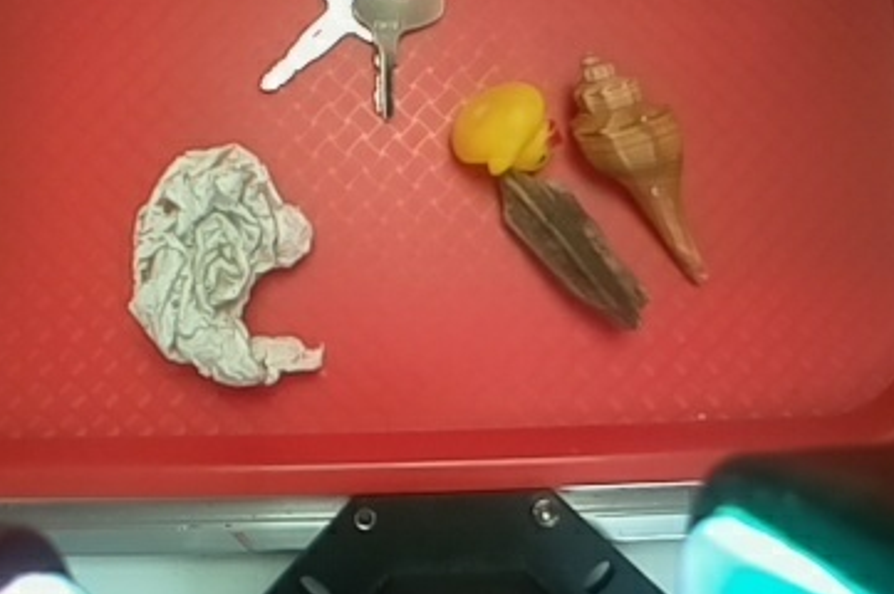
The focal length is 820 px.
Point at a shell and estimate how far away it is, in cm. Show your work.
Position in the image: (635, 152)
Endpoints: (621, 189), (681, 138)
Apparent size = √((681 − 621)² + (189 − 138)²) = 79 px
Actual size ≈ 2.8 cm
Distance from the camera = focal length × actual size / apparent size = 820 × 2.8 / 79 = 29.1 cm
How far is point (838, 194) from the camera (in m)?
0.30
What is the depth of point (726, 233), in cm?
29.8
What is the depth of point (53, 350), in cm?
29.3
